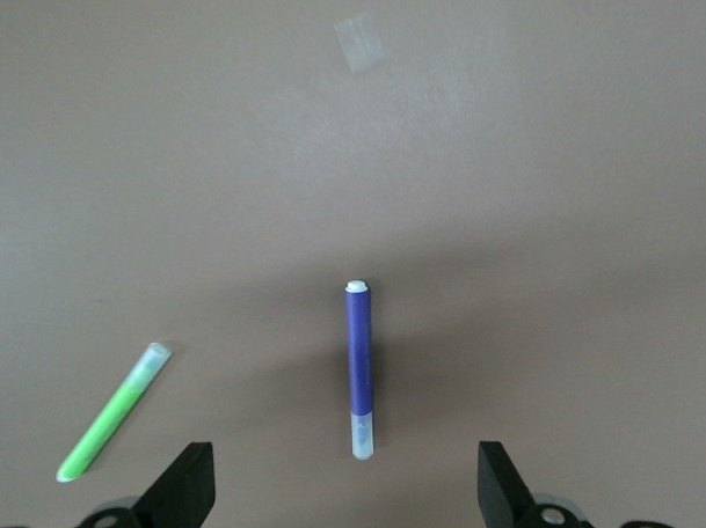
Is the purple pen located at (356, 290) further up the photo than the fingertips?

yes

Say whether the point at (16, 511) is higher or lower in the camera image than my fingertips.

lower

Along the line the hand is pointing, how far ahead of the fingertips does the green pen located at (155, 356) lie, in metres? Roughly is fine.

0.14

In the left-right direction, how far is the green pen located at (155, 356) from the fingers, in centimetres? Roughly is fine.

left by 14

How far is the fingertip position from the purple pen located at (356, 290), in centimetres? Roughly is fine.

13

